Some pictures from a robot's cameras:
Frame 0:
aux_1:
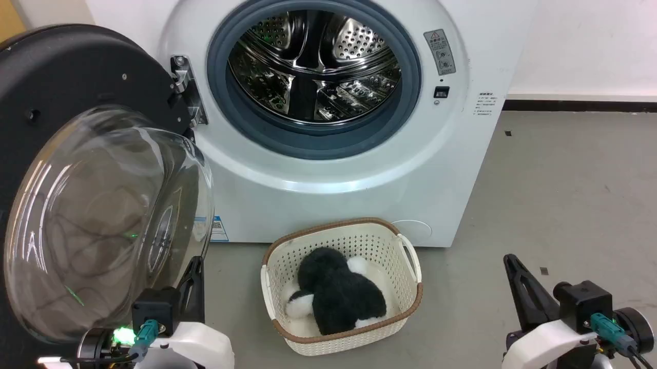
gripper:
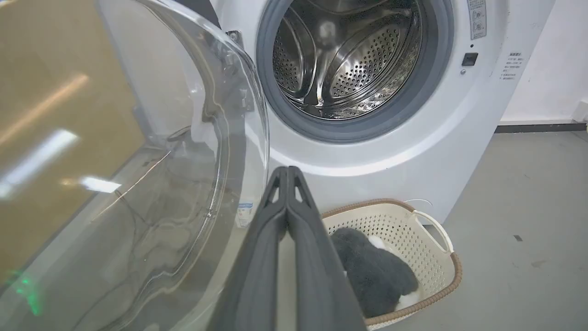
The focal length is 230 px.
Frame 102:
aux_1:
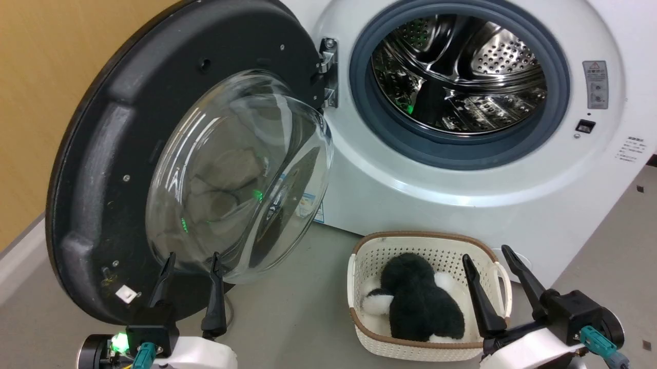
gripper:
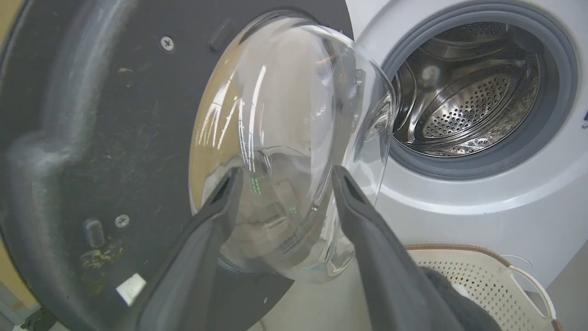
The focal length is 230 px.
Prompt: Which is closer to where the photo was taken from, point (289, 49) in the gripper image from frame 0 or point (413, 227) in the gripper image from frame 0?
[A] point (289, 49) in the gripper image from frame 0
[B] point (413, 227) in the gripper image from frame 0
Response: B

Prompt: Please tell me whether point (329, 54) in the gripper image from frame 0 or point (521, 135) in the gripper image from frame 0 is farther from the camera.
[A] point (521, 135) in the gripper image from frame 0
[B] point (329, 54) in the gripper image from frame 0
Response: A

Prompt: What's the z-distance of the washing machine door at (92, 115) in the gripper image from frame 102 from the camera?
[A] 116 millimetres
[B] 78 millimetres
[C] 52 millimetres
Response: A

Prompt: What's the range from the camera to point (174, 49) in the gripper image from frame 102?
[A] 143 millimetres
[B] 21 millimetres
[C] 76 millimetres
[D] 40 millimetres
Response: A

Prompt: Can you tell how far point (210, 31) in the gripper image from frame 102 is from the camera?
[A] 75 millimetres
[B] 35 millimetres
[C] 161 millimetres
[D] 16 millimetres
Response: C

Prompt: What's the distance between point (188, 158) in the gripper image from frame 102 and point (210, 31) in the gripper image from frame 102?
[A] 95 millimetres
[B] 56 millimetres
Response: A

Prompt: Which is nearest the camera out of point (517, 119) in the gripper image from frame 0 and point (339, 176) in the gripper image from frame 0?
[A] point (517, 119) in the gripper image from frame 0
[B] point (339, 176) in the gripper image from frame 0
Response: B

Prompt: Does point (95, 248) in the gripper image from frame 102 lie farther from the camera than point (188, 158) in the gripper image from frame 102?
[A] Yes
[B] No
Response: B

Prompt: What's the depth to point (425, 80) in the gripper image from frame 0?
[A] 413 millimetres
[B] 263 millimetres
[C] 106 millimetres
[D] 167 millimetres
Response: A

